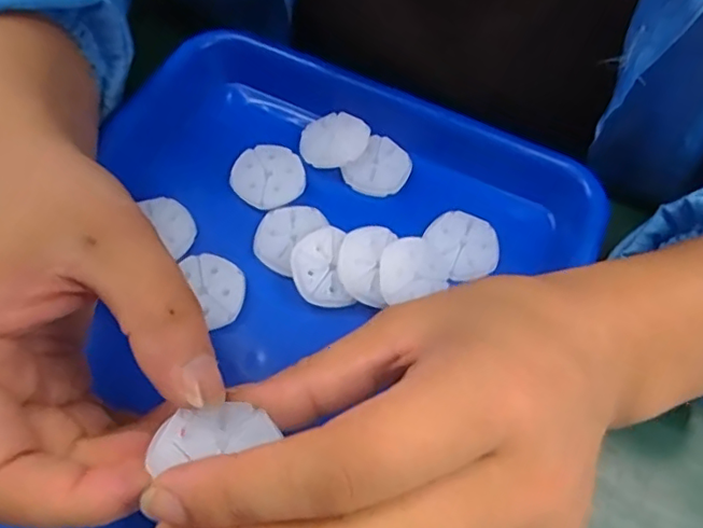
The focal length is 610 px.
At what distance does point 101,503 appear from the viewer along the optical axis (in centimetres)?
16.0

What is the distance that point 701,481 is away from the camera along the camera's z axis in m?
0.278

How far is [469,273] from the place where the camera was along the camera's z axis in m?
0.302

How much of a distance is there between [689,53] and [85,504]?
0.263 meters

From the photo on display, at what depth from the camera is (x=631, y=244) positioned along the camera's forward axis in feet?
0.917

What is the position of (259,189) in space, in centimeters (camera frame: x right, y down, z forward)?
(-4.8, -3.9, 31.5)

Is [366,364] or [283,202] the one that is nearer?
[366,364]

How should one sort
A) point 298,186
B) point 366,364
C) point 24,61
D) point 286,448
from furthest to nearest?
1. point 298,186
2. point 24,61
3. point 366,364
4. point 286,448

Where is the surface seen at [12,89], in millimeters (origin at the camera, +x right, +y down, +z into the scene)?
(-128, -66, 230)

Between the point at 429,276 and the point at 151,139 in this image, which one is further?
the point at 151,139

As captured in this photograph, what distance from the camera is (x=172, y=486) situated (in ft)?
0.482

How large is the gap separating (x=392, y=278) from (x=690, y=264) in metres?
0.122

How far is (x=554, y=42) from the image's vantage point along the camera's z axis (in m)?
0.282

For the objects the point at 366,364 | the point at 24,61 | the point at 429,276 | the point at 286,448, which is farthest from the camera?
the point at 429,276

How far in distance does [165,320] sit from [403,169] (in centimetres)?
19.0

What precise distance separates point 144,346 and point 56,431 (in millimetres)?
39

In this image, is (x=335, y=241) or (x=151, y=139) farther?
(x=151, y=139)

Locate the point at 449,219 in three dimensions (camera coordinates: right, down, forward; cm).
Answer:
(5.1, -2.3, 31.3)

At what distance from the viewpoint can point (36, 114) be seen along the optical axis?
0.738ft

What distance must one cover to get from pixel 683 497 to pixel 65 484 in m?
0.261

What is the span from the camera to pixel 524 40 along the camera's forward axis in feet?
0.948

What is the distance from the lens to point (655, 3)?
0.230 meters

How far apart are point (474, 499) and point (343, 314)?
0.155 metres
